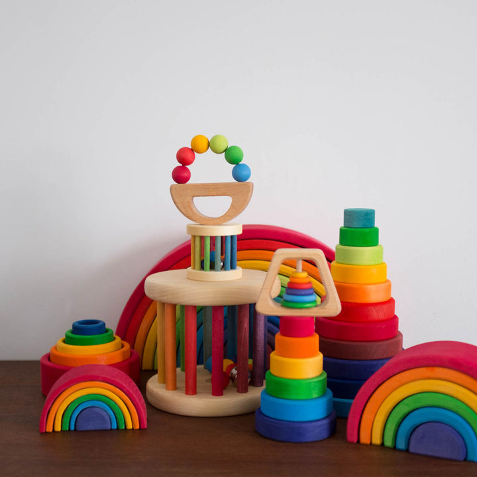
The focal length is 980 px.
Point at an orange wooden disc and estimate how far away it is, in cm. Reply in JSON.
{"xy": [90, 358], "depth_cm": 138.3}
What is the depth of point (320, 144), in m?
1.589
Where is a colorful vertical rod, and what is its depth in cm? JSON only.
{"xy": [169, 346], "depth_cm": 135.3}
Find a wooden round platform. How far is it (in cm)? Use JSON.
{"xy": [207, 290], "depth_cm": 130.9}
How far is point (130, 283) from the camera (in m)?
1.596
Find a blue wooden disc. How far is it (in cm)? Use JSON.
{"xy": [295, 428], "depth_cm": 122.7}
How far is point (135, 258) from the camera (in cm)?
159.3
